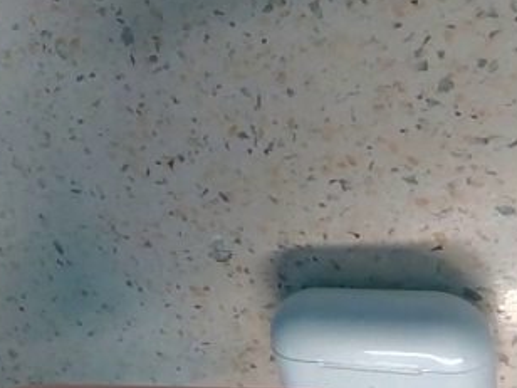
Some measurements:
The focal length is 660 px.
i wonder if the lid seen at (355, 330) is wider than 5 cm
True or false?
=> False
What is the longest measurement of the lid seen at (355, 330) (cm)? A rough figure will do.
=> Approximately 6 cm
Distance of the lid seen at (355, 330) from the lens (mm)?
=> Approximately 173 mm
